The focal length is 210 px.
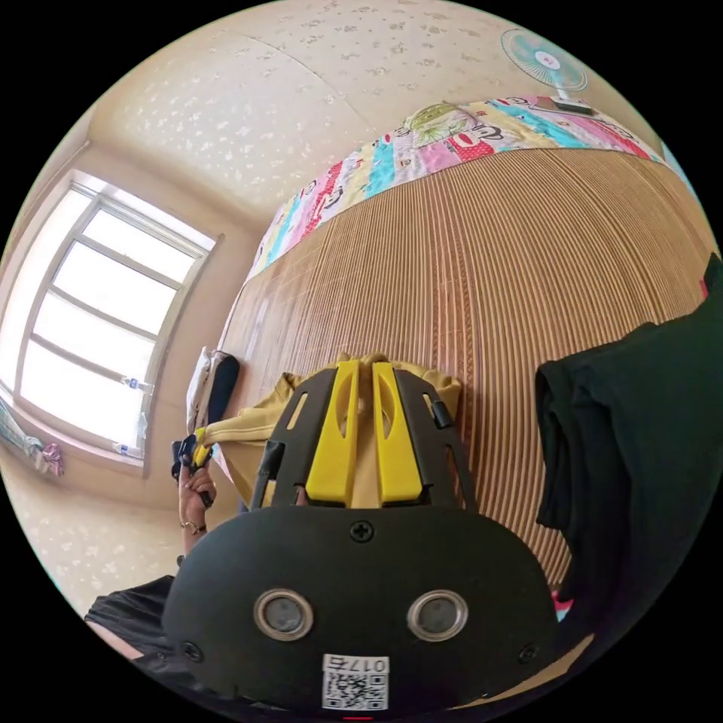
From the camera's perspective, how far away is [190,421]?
59.4 centimetres

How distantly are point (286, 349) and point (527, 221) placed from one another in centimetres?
59.4

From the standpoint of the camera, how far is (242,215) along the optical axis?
4.315 ft

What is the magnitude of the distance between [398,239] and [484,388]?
36.3 centimetres

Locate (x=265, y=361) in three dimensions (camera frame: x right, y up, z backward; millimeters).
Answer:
(-292, 28, -589)

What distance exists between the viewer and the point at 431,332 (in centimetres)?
30.0

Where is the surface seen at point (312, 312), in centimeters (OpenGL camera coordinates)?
(-12.6, 14.4, -50.3)

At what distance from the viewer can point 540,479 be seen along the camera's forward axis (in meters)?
0.163

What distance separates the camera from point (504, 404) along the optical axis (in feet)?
0.705

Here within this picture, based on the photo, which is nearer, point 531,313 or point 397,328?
point 531,313

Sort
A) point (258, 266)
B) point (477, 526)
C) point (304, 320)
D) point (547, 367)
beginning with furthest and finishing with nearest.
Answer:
point (258, 266)
point (304, 320)
point (547, 367)
point (477, 526)

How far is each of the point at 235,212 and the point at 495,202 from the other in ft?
6.300

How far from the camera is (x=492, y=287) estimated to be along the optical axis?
259mm

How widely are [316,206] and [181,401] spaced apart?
1.467 meters

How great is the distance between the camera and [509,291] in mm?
242

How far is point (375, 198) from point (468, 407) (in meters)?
0.638

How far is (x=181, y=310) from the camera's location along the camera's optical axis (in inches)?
44.94

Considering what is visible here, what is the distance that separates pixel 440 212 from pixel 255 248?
5.752 feet

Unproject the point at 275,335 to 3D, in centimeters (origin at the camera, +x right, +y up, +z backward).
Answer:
(-26.5, 10.5, -59.7)

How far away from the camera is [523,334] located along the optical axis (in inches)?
8.65

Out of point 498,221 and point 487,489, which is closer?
point 487,489

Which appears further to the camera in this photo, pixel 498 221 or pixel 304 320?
pixel 304 320

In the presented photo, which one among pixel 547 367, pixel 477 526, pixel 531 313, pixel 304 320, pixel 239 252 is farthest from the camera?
pixel 239 252
